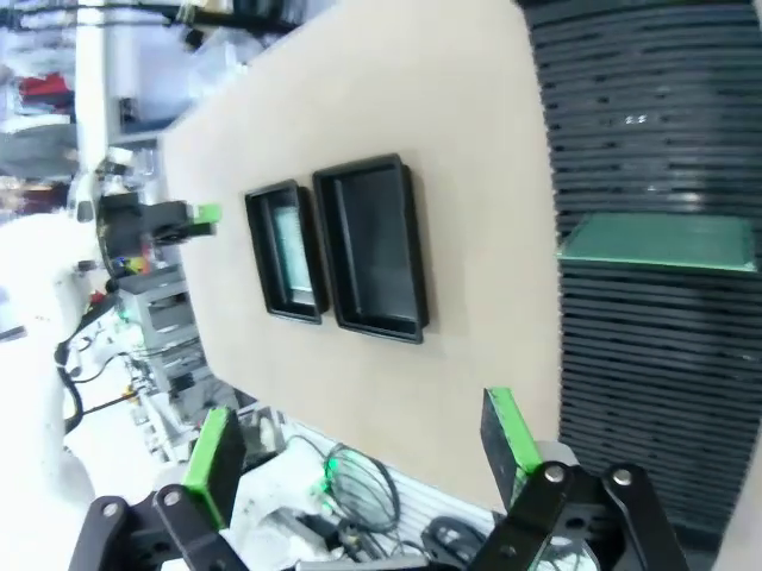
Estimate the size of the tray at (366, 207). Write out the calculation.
Physical size ≈ 18.9 cm
Opposite edges: (359, 162), (388, 337)
Size in pixels = √((388 - 359)² + (337 - 162)²) = 177 px
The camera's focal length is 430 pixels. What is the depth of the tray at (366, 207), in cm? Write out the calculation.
Depth = focal length × physical size / size in pixels = 430 × 18.9 / 177 = 45.9 cm
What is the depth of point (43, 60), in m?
2.936
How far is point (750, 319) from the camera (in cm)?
21.4
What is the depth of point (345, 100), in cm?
44.5
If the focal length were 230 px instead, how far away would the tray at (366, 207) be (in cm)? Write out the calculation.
Depth = focal length × physical size / size in pixels = 230 × 18.9 / 177 = 24.6 cm
